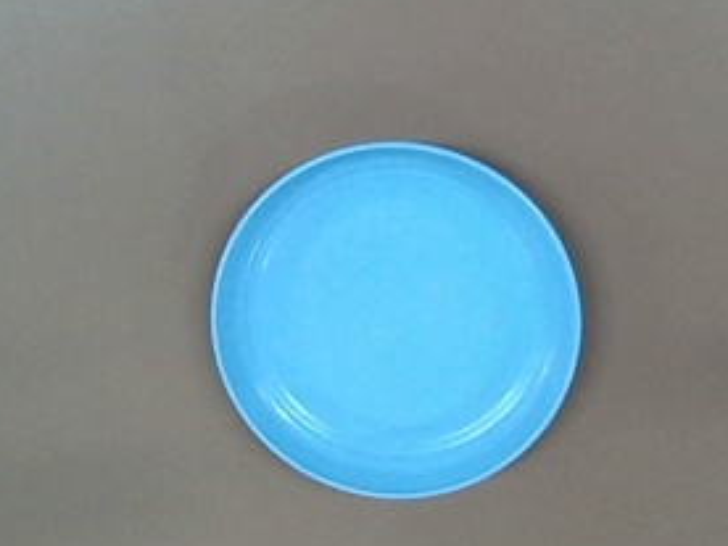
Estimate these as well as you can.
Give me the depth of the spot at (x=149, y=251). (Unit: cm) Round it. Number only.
58

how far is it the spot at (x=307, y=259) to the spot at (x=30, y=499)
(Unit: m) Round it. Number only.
0.23

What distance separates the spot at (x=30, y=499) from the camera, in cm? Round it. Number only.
62

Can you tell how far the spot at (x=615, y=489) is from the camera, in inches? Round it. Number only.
23

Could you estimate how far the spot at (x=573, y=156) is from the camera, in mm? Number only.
541

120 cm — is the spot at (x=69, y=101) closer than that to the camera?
yes

